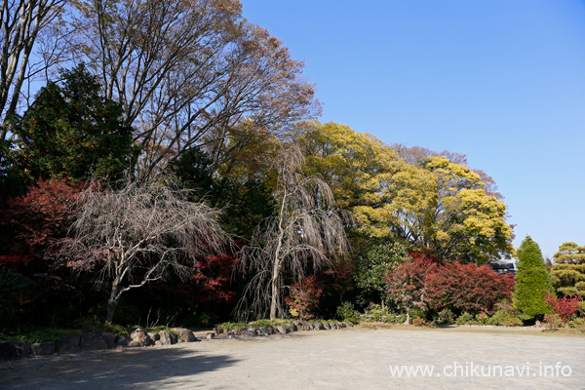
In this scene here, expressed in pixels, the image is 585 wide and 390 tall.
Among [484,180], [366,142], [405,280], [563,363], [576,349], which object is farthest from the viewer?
[484,180]

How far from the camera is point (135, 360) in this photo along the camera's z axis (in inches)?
267

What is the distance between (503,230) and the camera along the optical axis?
22.2 m

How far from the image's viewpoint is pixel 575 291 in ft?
53.4

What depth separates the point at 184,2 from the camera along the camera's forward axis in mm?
12984

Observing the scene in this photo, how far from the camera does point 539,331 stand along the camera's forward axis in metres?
12.4

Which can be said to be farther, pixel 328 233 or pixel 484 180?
pixel 484 180

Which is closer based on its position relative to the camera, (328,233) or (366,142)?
(328,233)

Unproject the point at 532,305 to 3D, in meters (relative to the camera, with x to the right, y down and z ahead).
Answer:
(8.49, 3.91, 14.01)

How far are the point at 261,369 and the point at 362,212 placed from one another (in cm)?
1373

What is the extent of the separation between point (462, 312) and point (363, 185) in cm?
704

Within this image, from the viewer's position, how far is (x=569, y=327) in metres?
13.0

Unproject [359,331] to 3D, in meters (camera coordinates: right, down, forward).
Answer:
(2.22, 4.52, 13.18)

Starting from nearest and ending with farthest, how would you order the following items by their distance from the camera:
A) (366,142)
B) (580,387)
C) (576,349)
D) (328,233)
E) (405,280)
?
(580,387) → (576,349) → (328,233) → (405,280) → (366,142)

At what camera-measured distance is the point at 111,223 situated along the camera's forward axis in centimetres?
891

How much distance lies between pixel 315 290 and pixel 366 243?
188 inches

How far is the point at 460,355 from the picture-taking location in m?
7.57

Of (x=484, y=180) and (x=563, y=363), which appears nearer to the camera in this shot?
(x=563, y=363)

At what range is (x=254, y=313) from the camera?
13.2 m

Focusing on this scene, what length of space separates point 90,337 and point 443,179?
21.2 meters

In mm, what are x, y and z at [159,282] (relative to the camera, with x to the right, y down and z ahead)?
(-3771, 2473, 11234)

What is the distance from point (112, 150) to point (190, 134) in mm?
7000

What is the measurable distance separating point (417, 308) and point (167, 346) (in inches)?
412
